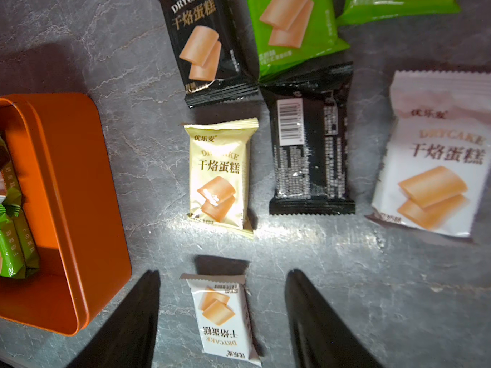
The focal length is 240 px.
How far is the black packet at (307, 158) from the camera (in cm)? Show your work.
Actual span ≈ 8.3 cm
Edges: (306, 73), (309, 213)
Span in pixels = sqrt((309 - 306)^2 + (213 - 73)^2) = 140 px
Distance = focal length * actual span / span in pixels = 240 * 8.3 / 140 = 14.2 cm
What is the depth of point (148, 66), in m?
0.19
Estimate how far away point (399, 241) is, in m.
0.15
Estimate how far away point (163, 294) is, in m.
0.23
